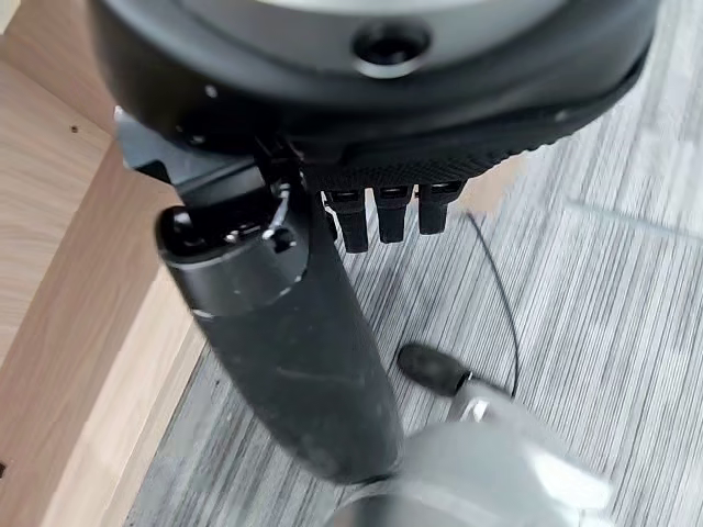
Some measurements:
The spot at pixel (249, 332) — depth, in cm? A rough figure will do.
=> It's 7 cm away.
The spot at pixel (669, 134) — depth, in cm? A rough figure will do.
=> It's 57 cm away.
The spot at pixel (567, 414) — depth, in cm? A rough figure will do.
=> It's 51 cm away.
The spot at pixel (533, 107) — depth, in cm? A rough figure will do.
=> It's 5 cm away.
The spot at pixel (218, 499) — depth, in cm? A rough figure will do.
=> It's 57 cm away.
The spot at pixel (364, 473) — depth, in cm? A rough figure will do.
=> It's 12 cm away.
